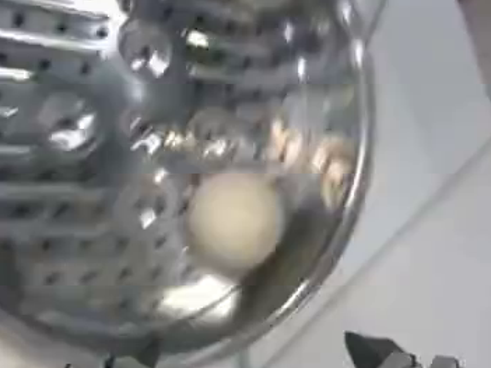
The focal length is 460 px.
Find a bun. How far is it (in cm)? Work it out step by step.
Position in the image: (234, 221)
Opposite edges: (210, 266), (261, 173)
Span in pixels = √((261 - 210)² + (266 - 173)²) = 106 px
Actual span ≈ 7.8 cm
Distance from the camera = focal length · actual span / span in pixels = 460 · 7.8 / 106 = 33.8 cm
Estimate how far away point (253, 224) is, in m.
0.32
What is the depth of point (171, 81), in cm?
32.4
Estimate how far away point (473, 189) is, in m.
0.65
